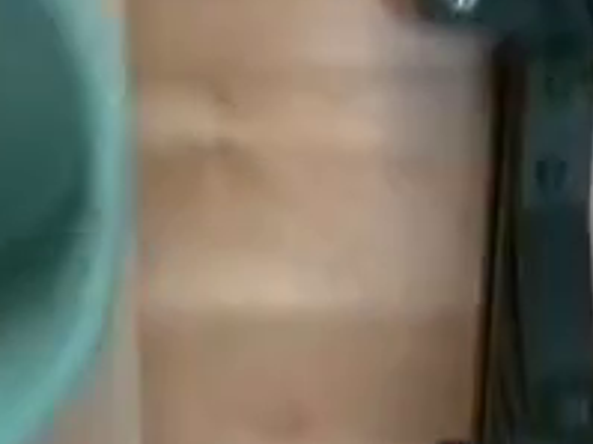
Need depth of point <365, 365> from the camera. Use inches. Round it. Somewhere near 10 inches.
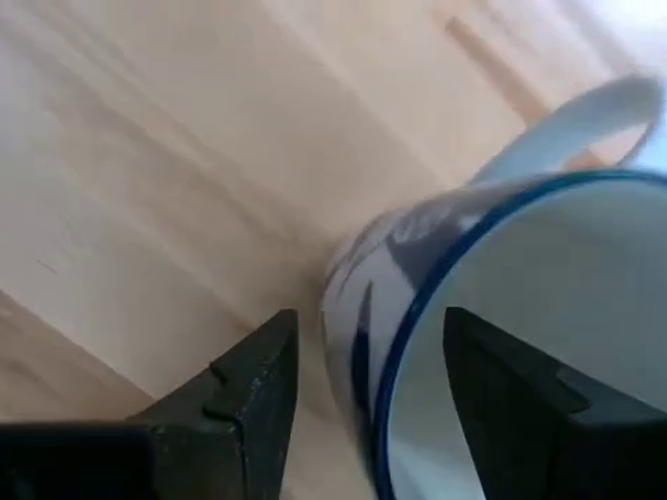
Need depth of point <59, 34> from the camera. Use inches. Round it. Somewhere near 6 inches.
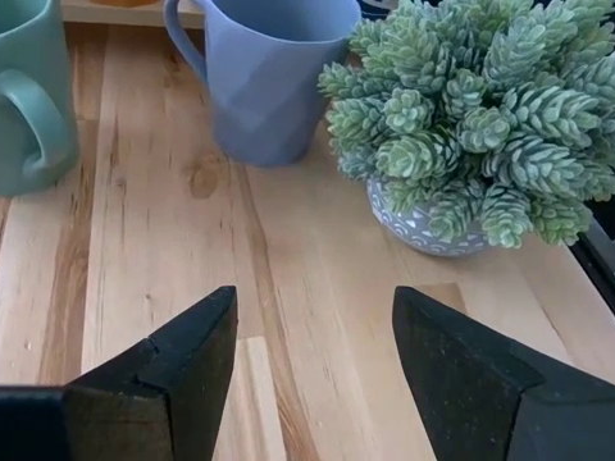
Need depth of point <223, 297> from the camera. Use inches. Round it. Somewhere near 4 inches.
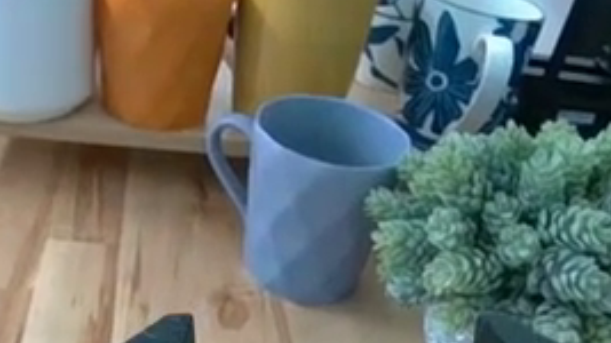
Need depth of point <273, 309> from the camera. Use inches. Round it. Somewhere near 17 inches.
